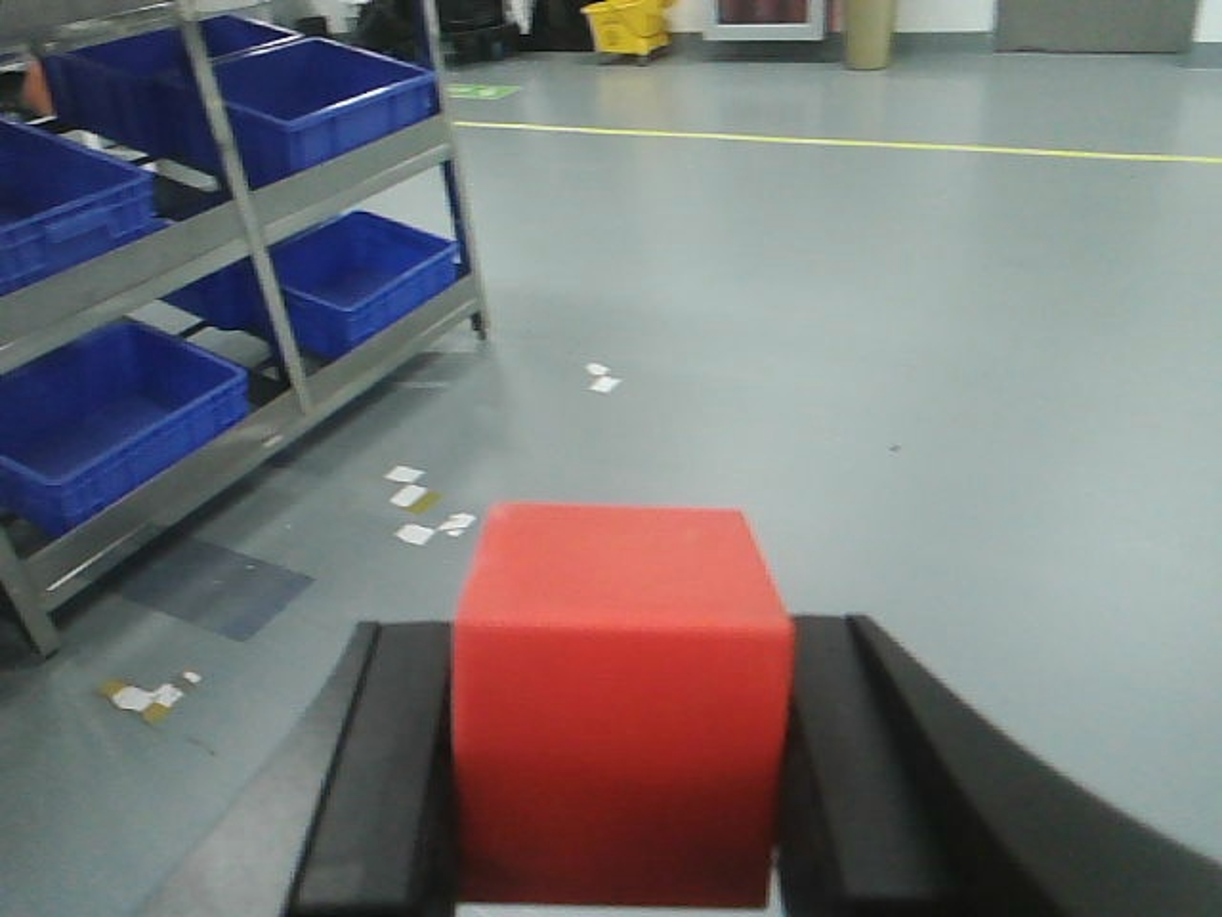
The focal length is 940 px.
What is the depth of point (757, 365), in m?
2.182
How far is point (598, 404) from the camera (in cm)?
211.6
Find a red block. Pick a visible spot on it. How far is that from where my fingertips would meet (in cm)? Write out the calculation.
Where the fingertips would meet: at (610, 659), depth ~ 12.0 cm
Red block: at (625, 631), depth ~ 9.7 cm
Forward = object depth - fingertip depth = 9.7 - 12.0 = -2.3 cm
Right of the fingertips ~ 0.1 cm
Down from the fingertips ~ -0.9 cm
Total distance = sqrt(forward**2 + right**2 + down**2) = sqrt((-2.3)**2 + 0.1**2 + (-0.9)**2) = 2.5 cm
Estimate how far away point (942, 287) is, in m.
2.428
